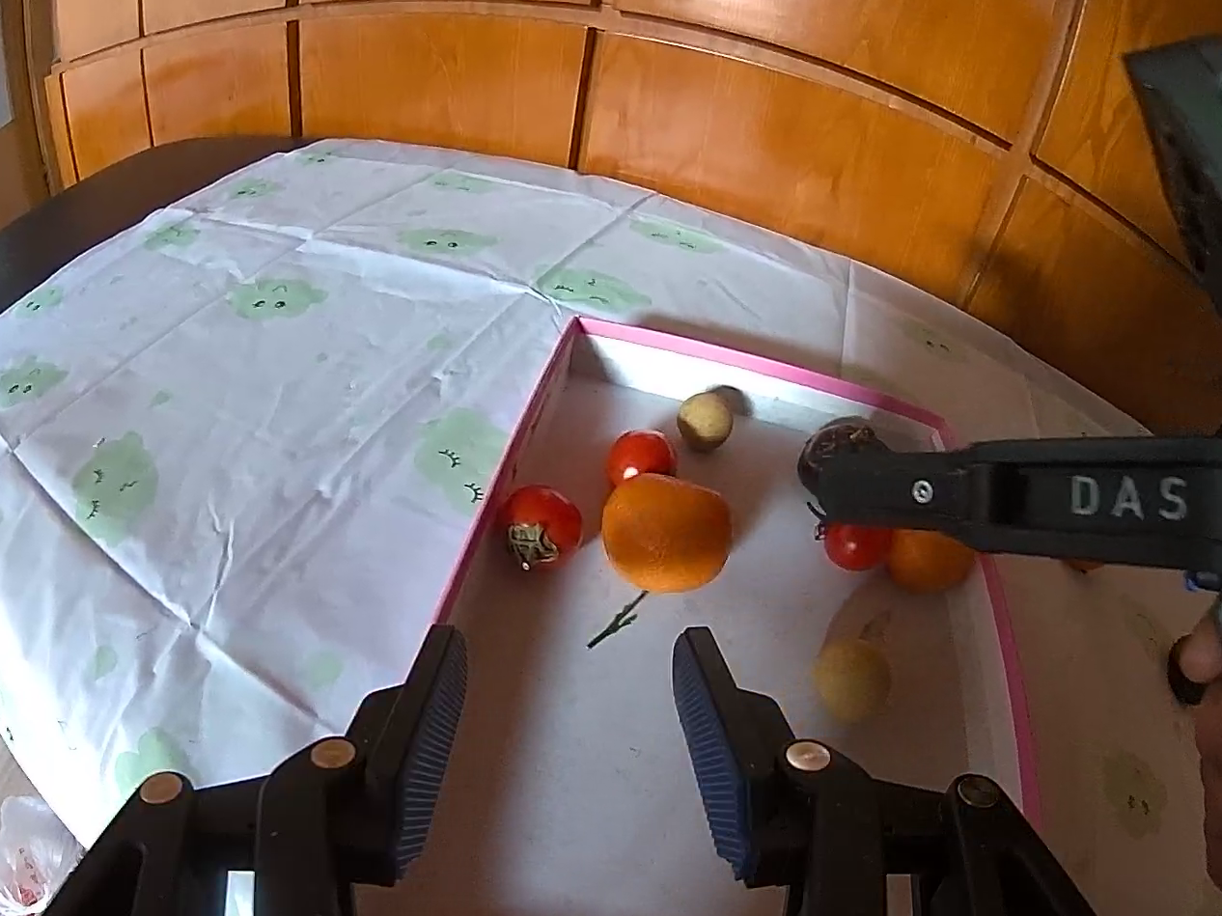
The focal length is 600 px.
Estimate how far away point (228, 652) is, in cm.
16.1
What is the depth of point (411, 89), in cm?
50.8
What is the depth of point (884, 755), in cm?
16.0
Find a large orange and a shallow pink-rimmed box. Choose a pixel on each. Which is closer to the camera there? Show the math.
Large orange: pixel (665, 527), depth ≈ 17.5 cm
Shallow pink-rimmed box: pixel (654, 362), depth ≈ 26.4 cm
Depths: 17.5 < 26.4
Answer: large orange
